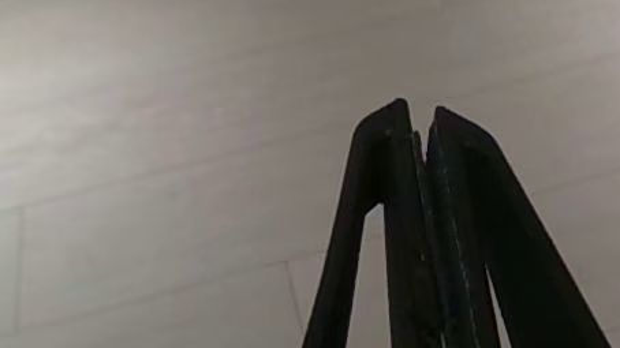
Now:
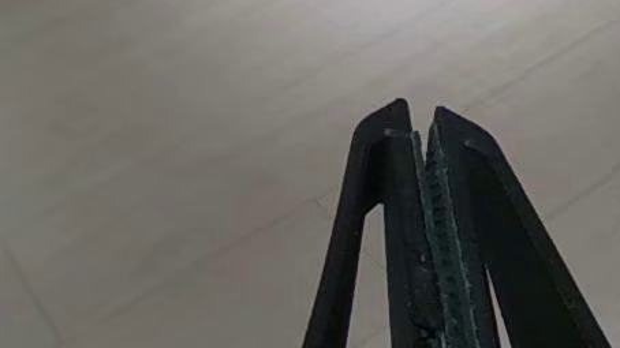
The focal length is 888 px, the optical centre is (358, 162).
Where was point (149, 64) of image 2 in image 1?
[478, 97]
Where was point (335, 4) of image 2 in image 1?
out of view
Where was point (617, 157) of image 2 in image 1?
out of view
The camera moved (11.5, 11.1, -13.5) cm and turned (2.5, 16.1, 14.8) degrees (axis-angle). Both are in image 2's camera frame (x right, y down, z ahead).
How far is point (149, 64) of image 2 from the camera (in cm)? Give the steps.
Same point in image 1: (478, 97)
Lens distortion: small
Corrected for the turn = (478, 97) rotated by (-2.5, -16.1, -14.8) degrees = (214, 139)
Shift in y = 139 - 64 = 75 px
Pixels from centre = 139 - 162 = -23 px
Depth = (focal length × move down - pixels from centre × move ahead) / shift = (888 × 11.1 - (-23) × (-13.5)) / 75 = (9856.8 - 310.5) / 75 = 9546.3 / 75 = 127.3 cm
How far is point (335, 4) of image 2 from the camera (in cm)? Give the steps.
Same point in image 1: out of view, so can't triangulate
Depth ≈ 132.5 cm
